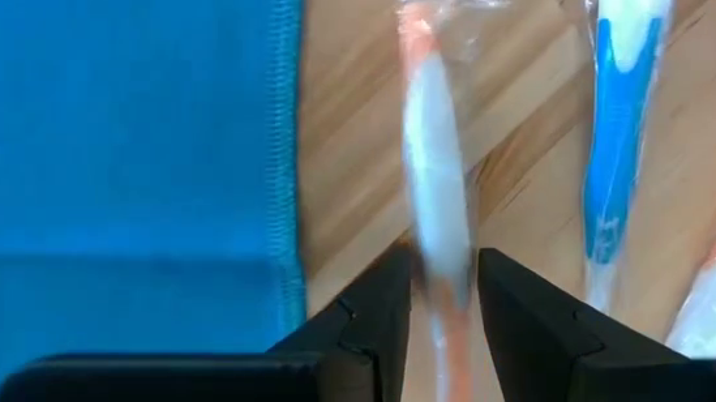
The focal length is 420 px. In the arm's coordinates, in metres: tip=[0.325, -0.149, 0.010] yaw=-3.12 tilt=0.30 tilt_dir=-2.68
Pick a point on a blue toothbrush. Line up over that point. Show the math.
Blue toothbrush: at (621, 125)
Spot straight below the gripper: (442, 267)
Error right in the picture: about 0.040 m
Error up in the picture: about 0.036 m
Picture right, in the arm's axes = (cos(yaw), sin(yaw)) = (cos(-3.12), sin(-3.12)) = (-1.000, -0.022)
Picture up, in the arm's axes = (-sin(yaw), cos(yaw)) = (0.022, -1.000)
Move = error right * picture right + error up * picture up = 0.040 * (-1.000, -0.022) + 0.036 * (0.022, -1.000) = (-0.039, -0.037) m
New position = tip + move = (0.325, -0.149) + (-0.039, -0.037) = (0.286, -0.186) m
Length of the move = sqrt((-0.039)^2 + (-0.037)^2) = 0.054 m
Lined up before the move (within 0.02 m)? 0.054 >= 0.02, so no
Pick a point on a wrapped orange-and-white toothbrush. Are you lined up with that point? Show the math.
Wrapped orange-and-white toothbrush: at (432, 179)
Spot straight below the gripper: (442, 267)
Error right in the picture: about -0.005 m
Error up in the picture: about 0.025 m
Picture right, in the arm's axes = (cos(yaw), sin(yaw)) = (cos(-3.12), sin(-3.12)) = (-1.000, -0.022)
Picture up, in the arm's axes = (-sin(yaw), cos(yaw)) = (0.022, -1.000)
Move = error right * picture right + error up * picture up = -0.005 * (-1.000, -0.022) + 0.025 * (0.022, -1.000) = (0.006, -0.025) m
New position = tip + move = (0.325, -0.149) + (0.006, -0.025) = (0.331, -0.174) m
Length of the move = sqrt(0.006^2 + (-0.025)^2) = 0.026 m
Lined up (within 0.02 m)? 0.026 >= 0.02, so no
